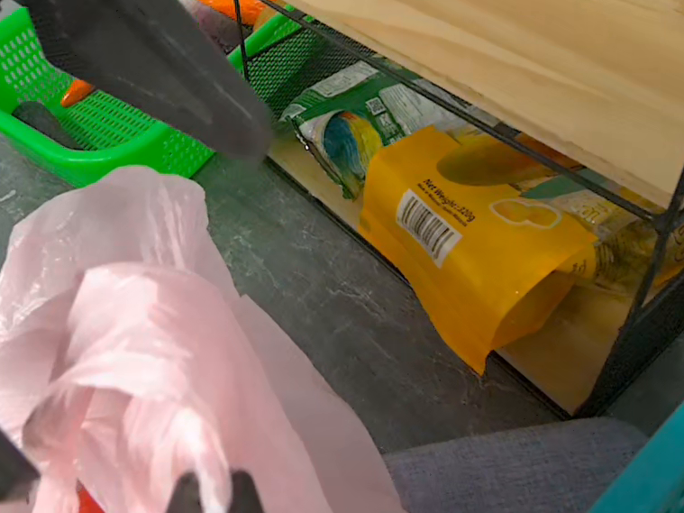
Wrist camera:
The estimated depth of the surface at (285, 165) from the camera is 50.3 centimeters.
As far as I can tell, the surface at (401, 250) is 40.2 centimeters from the camera.
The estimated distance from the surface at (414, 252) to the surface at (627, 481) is 15.6 centimeters.
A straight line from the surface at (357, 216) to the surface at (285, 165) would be 8.4 centimeters long.
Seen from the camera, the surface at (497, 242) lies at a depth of 34.8 centimeters.
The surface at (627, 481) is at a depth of 26.5 centimeters.
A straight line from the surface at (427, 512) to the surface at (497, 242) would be 13.0 centimeters long.
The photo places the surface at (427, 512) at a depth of 32.8 centimeters.
